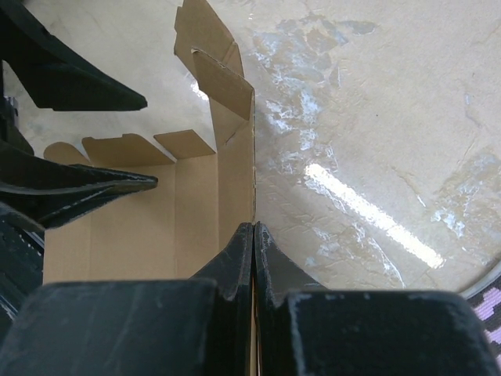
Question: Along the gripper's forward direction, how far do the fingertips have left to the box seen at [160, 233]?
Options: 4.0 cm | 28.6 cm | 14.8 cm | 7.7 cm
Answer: 7.7 cm

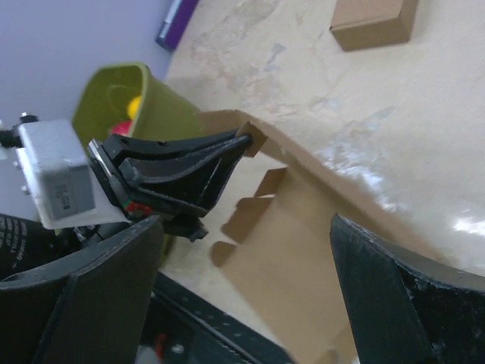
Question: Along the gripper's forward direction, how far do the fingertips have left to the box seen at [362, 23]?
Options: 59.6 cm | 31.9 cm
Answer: 31.9 cm

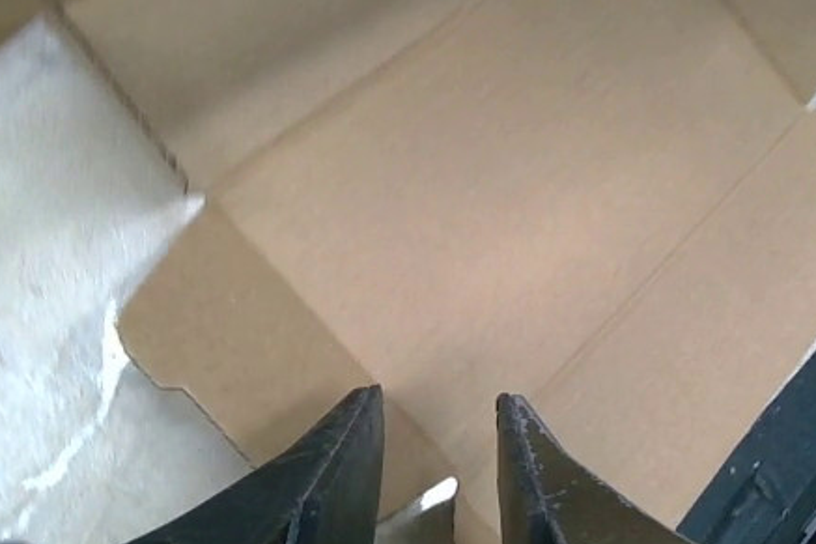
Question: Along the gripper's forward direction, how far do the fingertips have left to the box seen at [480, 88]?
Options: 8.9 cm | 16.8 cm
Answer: 8.9 cm

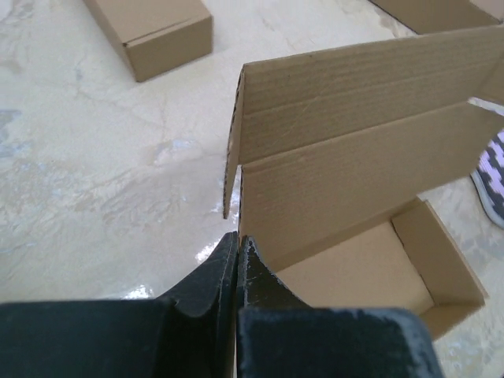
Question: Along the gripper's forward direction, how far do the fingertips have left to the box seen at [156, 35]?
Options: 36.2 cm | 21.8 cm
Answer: 21.8 cm

